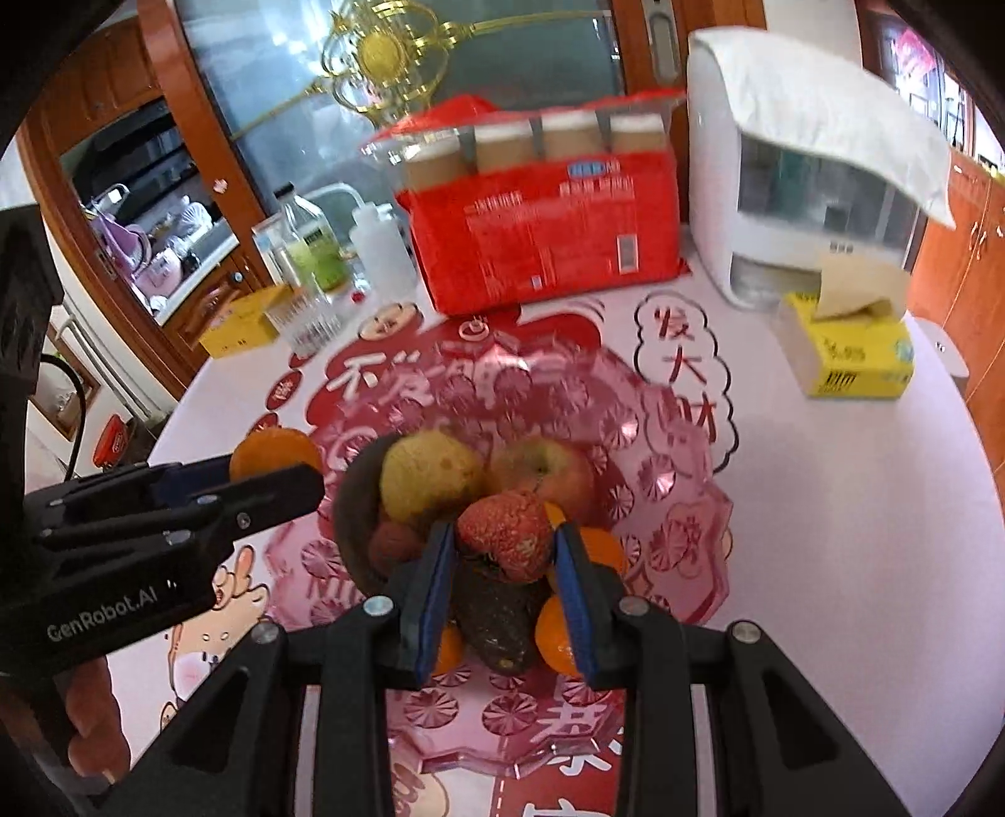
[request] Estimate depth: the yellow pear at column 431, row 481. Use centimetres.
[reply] Around 21.2 cm.
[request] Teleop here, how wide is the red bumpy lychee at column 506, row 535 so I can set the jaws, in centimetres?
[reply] That'd be about 2.9 cm.
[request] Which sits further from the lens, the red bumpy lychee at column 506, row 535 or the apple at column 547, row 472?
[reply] The apple, by depth.
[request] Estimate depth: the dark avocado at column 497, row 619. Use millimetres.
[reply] Roughly 175 mm from the viewpoint.
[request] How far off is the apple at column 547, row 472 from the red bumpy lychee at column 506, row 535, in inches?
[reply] I'd say 4.1 in.
